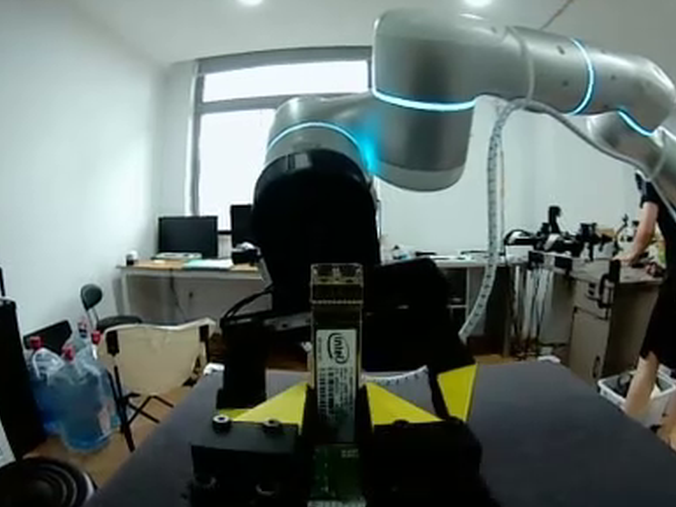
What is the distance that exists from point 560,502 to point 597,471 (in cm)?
7.9

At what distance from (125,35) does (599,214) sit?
4463mm

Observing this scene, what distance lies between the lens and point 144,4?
188.2cm

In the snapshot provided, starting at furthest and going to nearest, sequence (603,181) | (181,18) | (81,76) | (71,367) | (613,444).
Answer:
(603,181)
(181,18)
(81,76)
(71,367)
(613,444)

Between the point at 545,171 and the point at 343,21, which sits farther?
the point at 545,171

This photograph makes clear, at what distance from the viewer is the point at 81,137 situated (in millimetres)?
2035

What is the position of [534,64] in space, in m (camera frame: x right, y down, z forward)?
(0.185, -0.176, 0.277)

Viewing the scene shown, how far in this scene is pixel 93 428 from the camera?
131.8 cm

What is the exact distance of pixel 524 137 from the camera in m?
2.904

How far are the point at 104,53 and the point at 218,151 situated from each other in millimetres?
1436

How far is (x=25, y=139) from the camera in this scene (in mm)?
1516

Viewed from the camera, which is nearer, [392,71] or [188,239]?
[392,71]

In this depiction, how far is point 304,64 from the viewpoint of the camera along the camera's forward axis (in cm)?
305.4

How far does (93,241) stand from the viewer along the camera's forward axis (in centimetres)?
226.7

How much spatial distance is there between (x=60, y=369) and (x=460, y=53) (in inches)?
73.18

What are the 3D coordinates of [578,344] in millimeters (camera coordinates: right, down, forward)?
(1381, 530, 1754)

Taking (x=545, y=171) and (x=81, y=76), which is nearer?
(x=81, y=76)

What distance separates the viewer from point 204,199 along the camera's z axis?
329.0 cm

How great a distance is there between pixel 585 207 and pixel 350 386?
11.822ft

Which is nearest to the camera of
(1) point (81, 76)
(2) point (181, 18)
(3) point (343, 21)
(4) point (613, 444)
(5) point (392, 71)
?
(5) point (392, 71)

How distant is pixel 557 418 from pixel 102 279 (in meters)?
2.835

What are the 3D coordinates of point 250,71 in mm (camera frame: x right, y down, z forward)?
(-825, -1716, 3109)

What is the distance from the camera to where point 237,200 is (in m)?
3.257
